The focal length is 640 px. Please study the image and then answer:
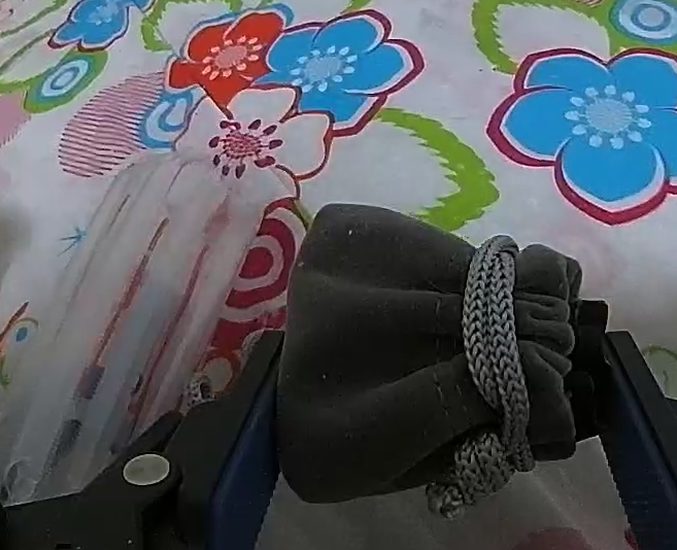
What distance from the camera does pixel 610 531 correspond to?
0.413 ft

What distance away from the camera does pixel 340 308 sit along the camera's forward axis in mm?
109

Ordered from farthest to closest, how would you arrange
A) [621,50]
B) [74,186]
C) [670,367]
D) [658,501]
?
1. [74,186]
2. [621,50]
3. [670,367]
4. [658,501]

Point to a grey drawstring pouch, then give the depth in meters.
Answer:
(410, 355), 0.103 meters

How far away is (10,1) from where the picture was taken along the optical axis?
400 mm

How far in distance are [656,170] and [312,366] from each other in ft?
0.435

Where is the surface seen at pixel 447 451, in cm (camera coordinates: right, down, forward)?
(1.7, 2.9, 9.8)

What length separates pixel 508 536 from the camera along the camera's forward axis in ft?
0.435

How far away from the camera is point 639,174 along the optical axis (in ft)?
0.585

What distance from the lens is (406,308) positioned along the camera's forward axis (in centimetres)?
10.4

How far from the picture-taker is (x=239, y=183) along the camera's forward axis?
0.718 feet

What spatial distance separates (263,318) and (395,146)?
7.4cm

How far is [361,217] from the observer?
11.8 centimetres

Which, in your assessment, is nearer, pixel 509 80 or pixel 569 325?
pixel 569 325

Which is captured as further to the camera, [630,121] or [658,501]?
[630,121]

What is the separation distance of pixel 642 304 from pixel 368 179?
0.311 feet

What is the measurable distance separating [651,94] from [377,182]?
0.334 ft

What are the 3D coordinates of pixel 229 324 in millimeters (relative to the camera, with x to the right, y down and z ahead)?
(-32, 15, 186)
